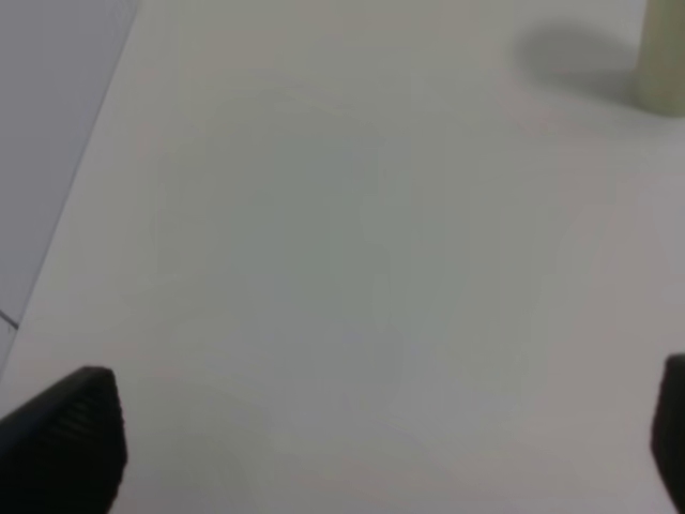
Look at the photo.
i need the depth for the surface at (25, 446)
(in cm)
9.4 centimeters

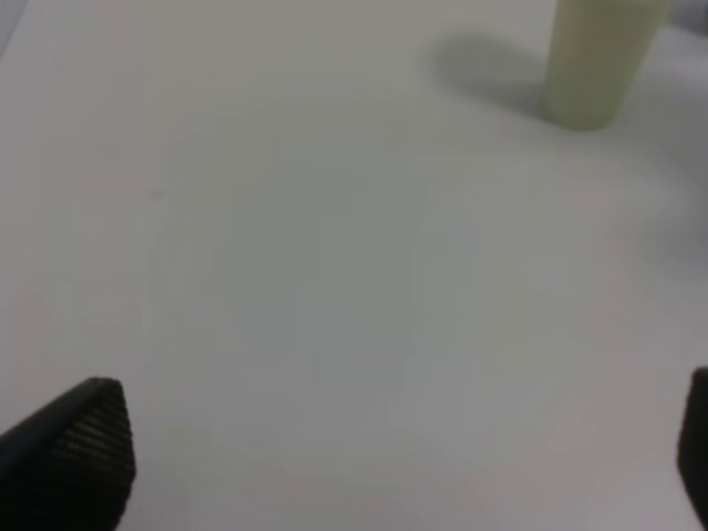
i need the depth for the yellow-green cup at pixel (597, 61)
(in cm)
38.0 centimeters

